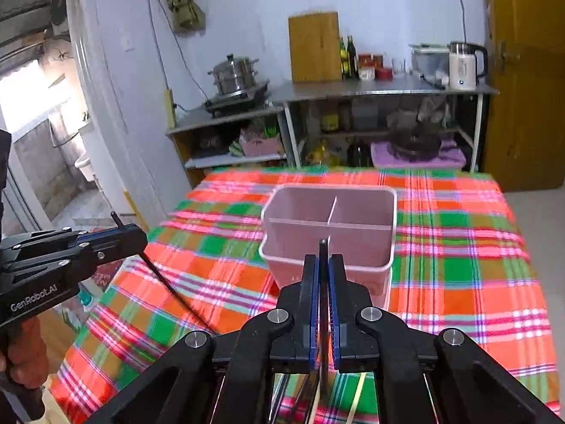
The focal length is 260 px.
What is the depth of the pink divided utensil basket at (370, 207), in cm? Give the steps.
True size ≈ 15.3 cm
Edges: (263, 238), (393, 248)
Apparent size = √((393 - 263)² + (248 - 238)²) = 130 px
Distance = focal length × true size / apparent size = 260 × 15.3 / 130 = 30.6 cm
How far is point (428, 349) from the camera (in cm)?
6.3
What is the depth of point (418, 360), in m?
0.06
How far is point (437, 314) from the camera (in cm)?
29.6
